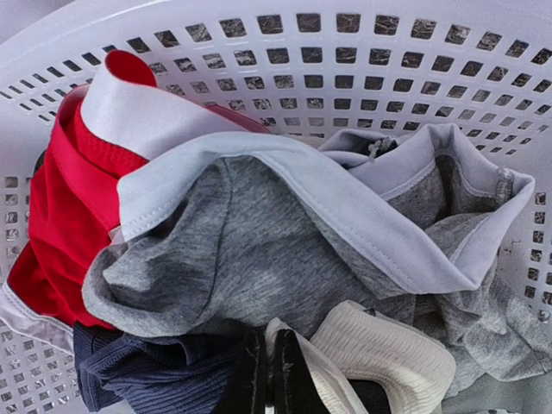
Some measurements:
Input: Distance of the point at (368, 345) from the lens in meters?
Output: 0.089 metres
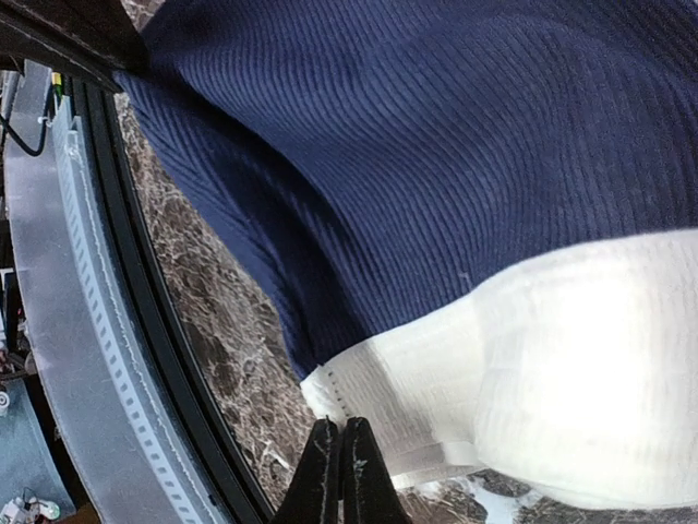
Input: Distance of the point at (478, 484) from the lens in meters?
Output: 0.100 metres
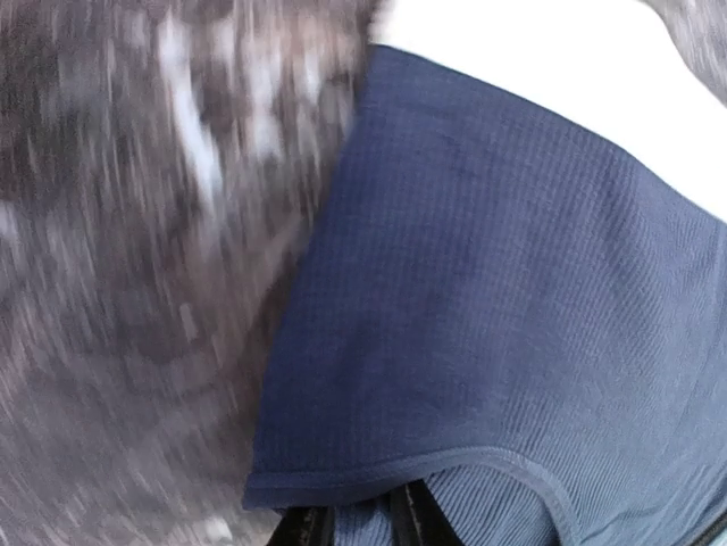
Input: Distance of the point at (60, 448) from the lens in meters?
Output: 0.092 metres
